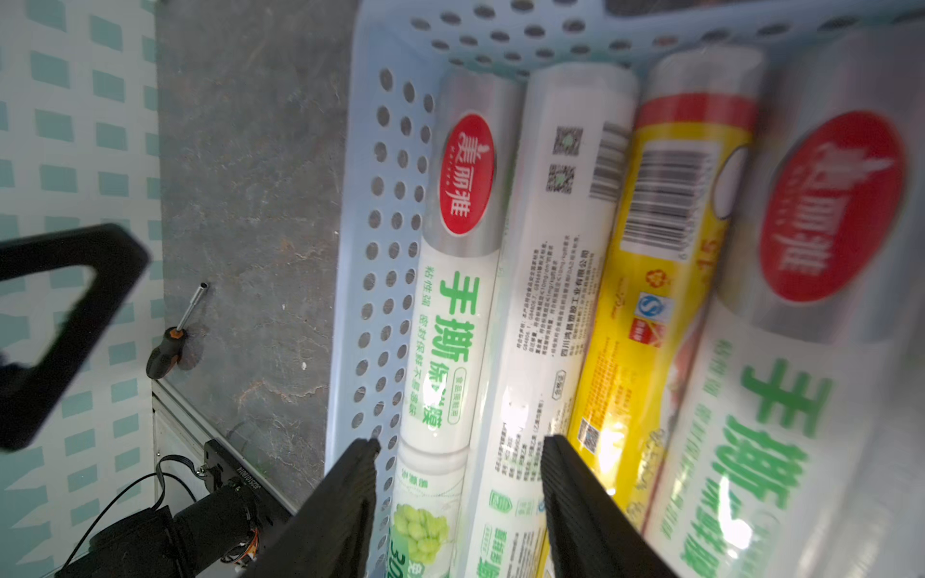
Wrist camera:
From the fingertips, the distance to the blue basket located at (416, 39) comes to 16.6 cm.
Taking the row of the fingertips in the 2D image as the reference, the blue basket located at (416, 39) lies above it.
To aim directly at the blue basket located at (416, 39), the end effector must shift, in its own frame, up.
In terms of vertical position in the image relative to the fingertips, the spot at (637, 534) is further down.
